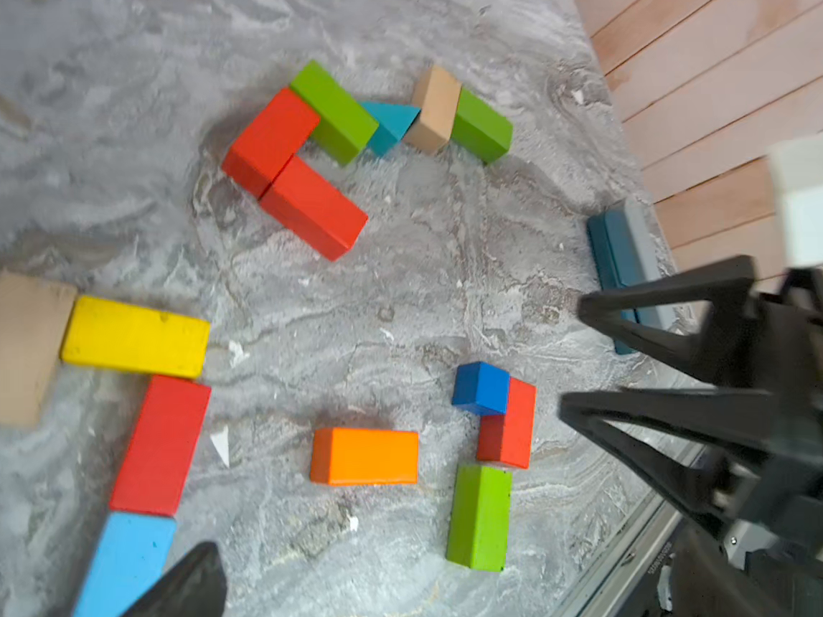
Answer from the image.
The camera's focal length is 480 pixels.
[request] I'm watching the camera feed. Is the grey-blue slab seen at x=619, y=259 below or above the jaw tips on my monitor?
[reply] above
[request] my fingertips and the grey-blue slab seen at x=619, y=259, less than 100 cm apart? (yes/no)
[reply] yes
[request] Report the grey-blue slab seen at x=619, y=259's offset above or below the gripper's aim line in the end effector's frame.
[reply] 11.6 cm down
